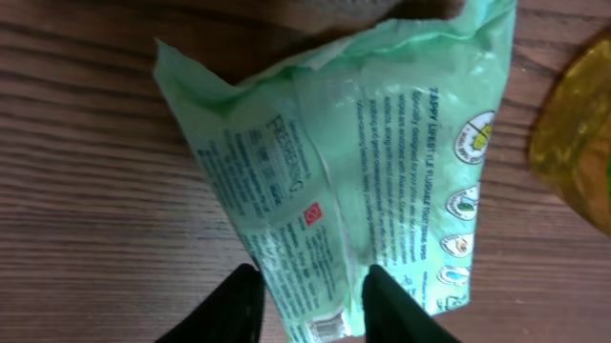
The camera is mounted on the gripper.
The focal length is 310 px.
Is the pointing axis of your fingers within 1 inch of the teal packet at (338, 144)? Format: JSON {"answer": false}
